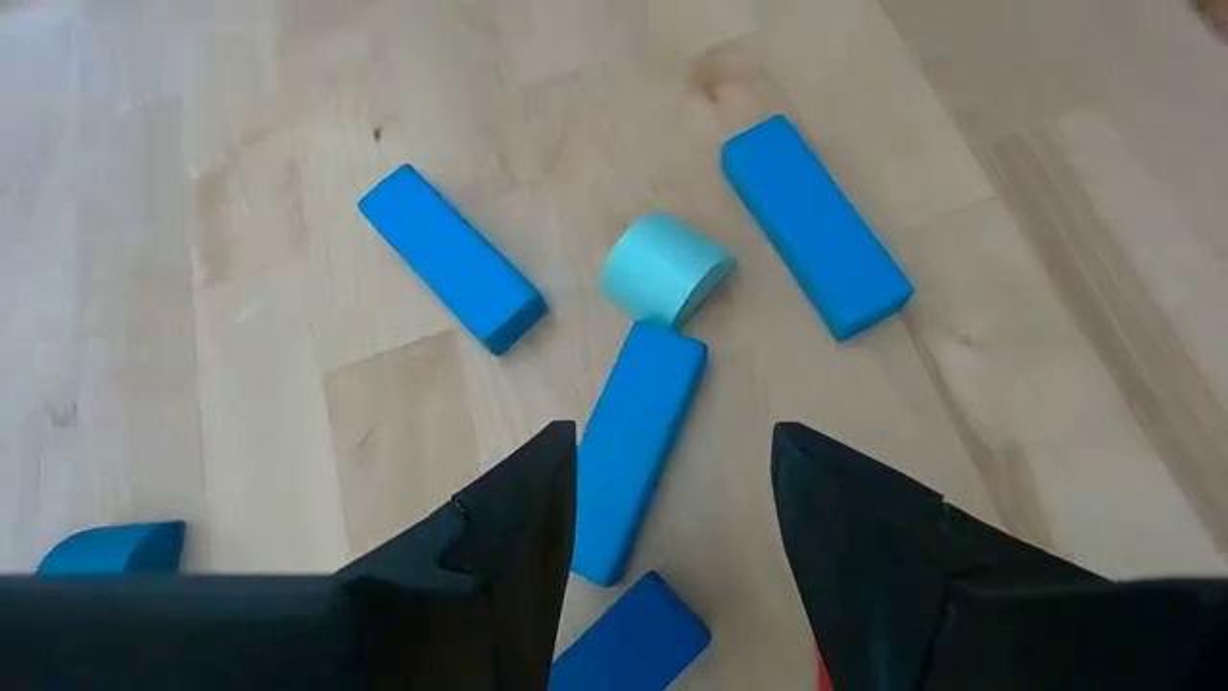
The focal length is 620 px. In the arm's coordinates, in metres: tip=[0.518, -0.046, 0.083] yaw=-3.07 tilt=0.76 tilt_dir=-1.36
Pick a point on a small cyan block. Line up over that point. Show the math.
Small cyan block: pixel (668, 269)
Spot straight below the gripper: (691, 523)
Error right in the picture ≈ -0.003 m
Error up in the picture ≈ 0.072 m
Picture right, in the arm's axes = (cos(yaw), sin(yaw)) = (cos(-3.07), sin(-3.07)) = (-0.997, -0.072)
Picture up, in the arm's axes = (-sin(yaw), cos(yaw)) = (0.072, -0.997)
Move = error right * picture right + error up * picture up = -0.003 * (-0.997, -0.072) + 0.072 * (0.072, -0.997) = (0.008, -0.072) m
Target = tip + move = (0.518, -0.046) + (0.008, -0.072) = (0.526, -0.118) m
Length of the move = sqrt(0.008^2 + (-0.072)^2) = 0.072 m
Lined up before the move (within 0.02 m)? 0.072 >= 0.02, so no
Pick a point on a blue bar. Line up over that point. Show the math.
Blue bar: pixel (449, 258)
Spot straight below the gripper: (691, 523)
Error right in the picture ≈ -0.075 m
Error up in the picture ≈ 0.084 m
Picture right, in the arm's axes = (cos(yaw), sin(yaw)) = (cos(-3.07), sin(-3.07)) = (-0.997, -0.072)
Picture up, in the arm's axes = (-sin(yaw), cos(yaw)) = (0.072, -0.997)
Move = error right * picture right + error up * picture up = -0.075 * (-0.997, -0.072) + 0.084 * (0.072, -0.997) = (0.081, -0.078) m
Target = tip + move = (0.518, -0.046) + (0.081, -0.078) = (0.599, -0.124) m
Length of the move = sqrt(0.081^2 + (-0.078)^2) = 0.112 m
Lined up before the move (within 0.02 m)? 0.112 >= 0.02, so no
